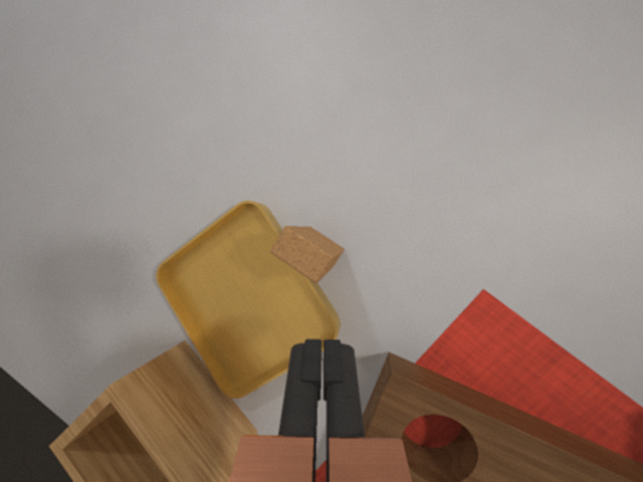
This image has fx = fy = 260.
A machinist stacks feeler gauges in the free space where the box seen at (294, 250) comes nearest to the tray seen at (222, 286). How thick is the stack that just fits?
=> 0.4 centimeters
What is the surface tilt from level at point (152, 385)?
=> 90°
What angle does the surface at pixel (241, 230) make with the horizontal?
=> 0°
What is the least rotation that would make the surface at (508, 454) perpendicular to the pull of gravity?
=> 0°
